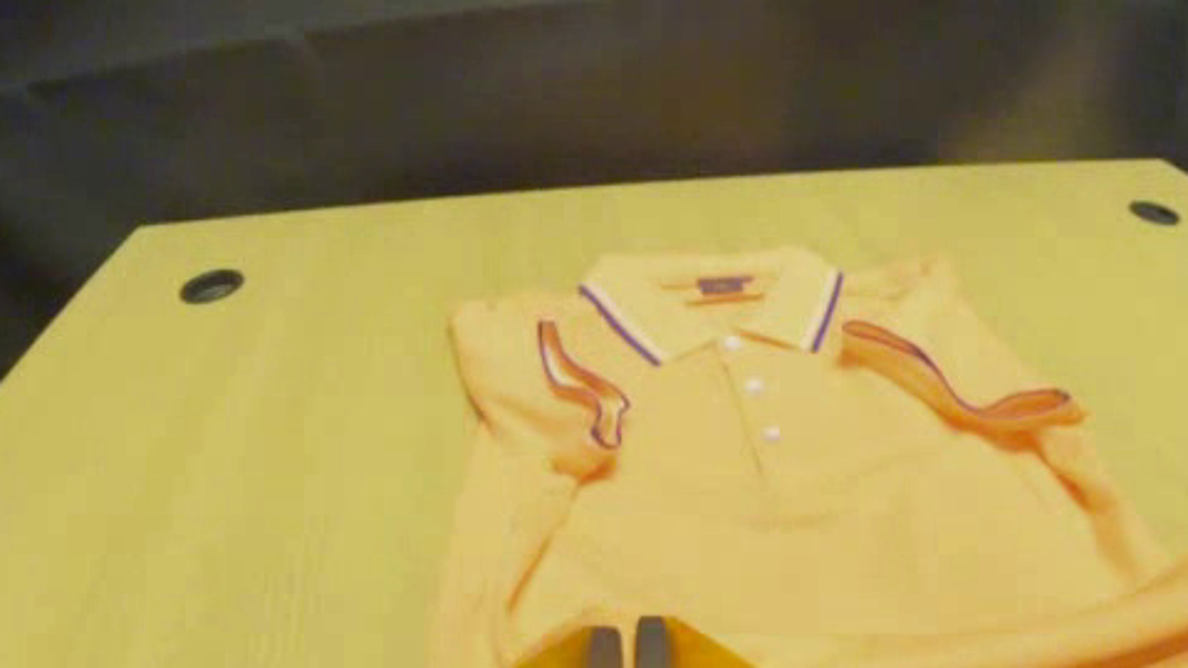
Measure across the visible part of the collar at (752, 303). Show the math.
Real span ≈ 16.8 cm
Edges: (598, 310), (838, 300)
Span in the image = sqrt((838 - 598)^2 + (310 - 300)^2) = 240 px
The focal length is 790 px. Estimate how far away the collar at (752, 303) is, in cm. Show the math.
Distance = focal length * real span / span in the image = 790 * 16.8 / 240 = 55.3 cm
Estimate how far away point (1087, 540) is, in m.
0.321
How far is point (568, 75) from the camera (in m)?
0.747
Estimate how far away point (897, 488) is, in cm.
37.5
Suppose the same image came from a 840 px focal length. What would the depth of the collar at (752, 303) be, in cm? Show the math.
Distance = focal length * real span / span in the image = 840 * 16.8 / 240 = 58.8 cm
